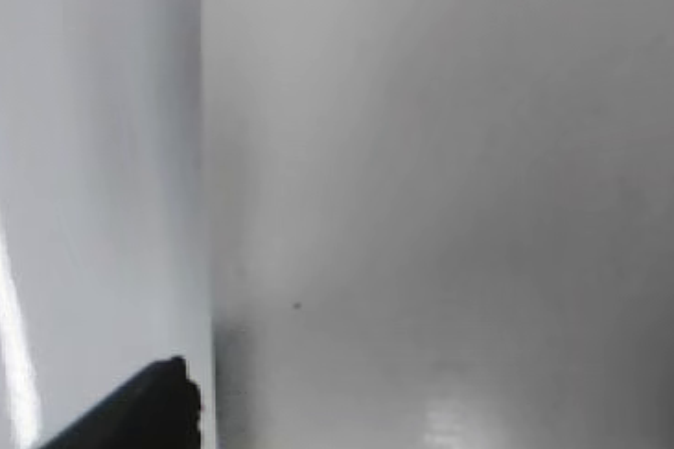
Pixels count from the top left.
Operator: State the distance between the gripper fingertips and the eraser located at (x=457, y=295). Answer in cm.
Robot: Approximately 2.1 centimetres
